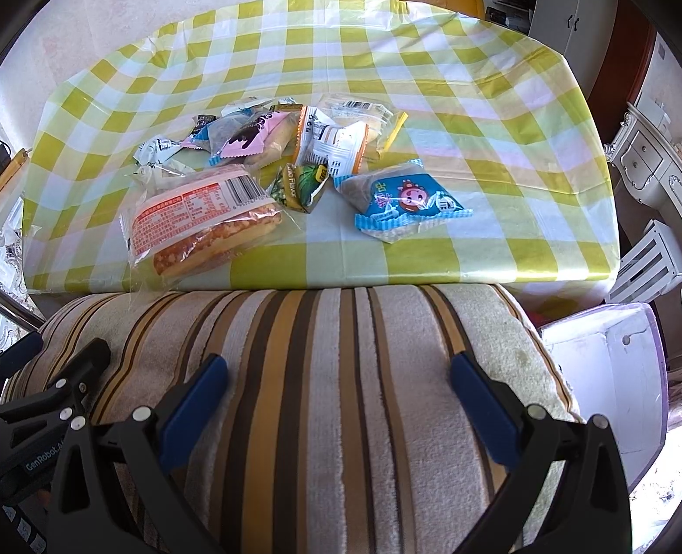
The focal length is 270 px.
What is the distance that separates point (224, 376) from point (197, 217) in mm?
97

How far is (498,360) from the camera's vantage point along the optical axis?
0.372 feet

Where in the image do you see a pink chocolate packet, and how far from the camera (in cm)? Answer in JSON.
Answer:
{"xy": [249, 133], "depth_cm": 19.3}

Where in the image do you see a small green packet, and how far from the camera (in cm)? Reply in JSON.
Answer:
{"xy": [304, 188], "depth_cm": 19.0}

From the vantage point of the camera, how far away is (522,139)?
286 mm

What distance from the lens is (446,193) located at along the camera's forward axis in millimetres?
167

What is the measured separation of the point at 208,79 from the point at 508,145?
53.9 centimetres

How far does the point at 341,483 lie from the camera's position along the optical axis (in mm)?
70

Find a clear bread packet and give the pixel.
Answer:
(201, 216)

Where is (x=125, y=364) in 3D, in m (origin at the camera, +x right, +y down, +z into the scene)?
(-0.118, 0.047, 0.106)

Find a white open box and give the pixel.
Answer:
(612, 378)

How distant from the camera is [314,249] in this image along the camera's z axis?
0.641 ft

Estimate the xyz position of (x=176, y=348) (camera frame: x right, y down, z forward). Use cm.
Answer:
(-8.4, 3.6, 11.6)

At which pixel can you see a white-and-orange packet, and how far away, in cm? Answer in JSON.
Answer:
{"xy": [332, 146], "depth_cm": 20.0}

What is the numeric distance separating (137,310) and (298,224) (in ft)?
0.443

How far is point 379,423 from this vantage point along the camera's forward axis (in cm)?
8.9

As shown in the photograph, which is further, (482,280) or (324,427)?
(482,280)

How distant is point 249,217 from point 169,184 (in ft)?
0.442

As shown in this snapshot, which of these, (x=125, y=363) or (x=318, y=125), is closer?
(x=125, y=363)

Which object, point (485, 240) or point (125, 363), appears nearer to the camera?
point (125, 363)

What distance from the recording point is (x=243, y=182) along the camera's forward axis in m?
0.165

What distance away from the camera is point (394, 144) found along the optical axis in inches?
10.31
